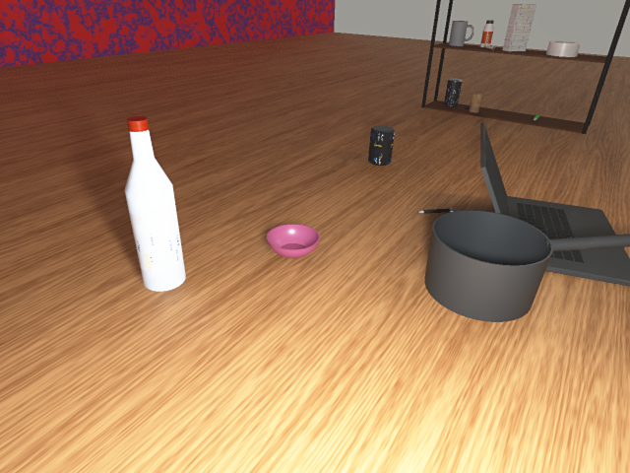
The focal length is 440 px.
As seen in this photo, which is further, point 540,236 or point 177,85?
point 177,85

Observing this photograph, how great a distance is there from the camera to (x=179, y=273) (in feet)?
2.61

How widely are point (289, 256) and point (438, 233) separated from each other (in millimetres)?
293

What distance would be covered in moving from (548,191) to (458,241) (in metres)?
0.54

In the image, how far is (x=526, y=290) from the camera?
712 mm

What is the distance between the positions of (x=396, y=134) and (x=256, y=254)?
1000 mm

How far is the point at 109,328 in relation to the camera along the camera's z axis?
0.70m

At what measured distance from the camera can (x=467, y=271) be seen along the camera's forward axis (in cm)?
70.9

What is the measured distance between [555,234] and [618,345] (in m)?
0.35

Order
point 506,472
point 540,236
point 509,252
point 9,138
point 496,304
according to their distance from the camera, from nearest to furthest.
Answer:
point 506,472 → point 496,304 → point 540,236 → point 509,252 → point 9,138

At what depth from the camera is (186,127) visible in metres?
1.70

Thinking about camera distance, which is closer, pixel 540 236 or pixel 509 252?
pixel 540 236

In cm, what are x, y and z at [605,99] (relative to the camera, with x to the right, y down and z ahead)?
(160.1, -75.6, 239.5)

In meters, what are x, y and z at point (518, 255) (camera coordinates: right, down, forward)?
(0.391, 0.037, 0.838)

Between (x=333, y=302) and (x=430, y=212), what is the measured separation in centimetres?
44.5

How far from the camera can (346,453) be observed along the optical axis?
20.52 inches

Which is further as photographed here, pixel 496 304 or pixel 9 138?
pixel 9 138

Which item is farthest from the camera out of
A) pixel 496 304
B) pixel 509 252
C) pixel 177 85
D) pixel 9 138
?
pixel 177 85

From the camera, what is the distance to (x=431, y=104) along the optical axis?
2.12m

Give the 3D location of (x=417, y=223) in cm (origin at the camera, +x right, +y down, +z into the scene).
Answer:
(24.7, -3.2, 104.7)

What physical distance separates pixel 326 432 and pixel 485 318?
1.150ft

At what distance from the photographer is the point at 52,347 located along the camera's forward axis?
0.66 m

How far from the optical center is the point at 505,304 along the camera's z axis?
71.9cm
